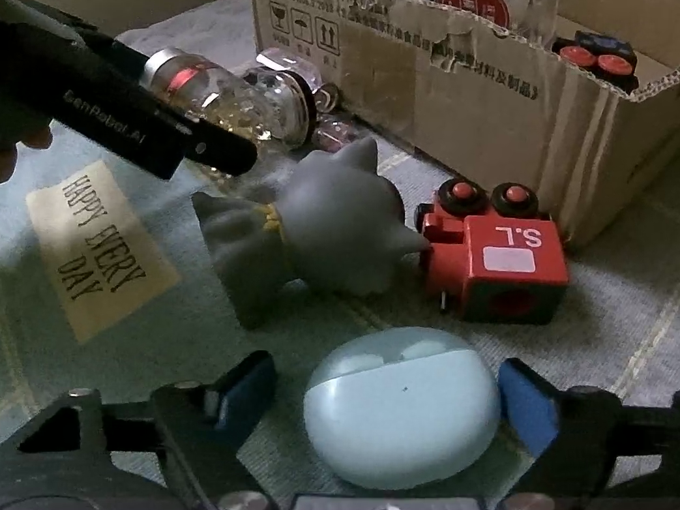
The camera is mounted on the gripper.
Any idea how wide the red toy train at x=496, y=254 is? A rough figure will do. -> About 5cm.
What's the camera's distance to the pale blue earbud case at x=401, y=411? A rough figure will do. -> Maybe 12cm.
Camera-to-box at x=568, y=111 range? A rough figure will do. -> I'd say 16cm.
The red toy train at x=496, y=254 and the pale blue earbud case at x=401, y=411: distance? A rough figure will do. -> roughly 7cm
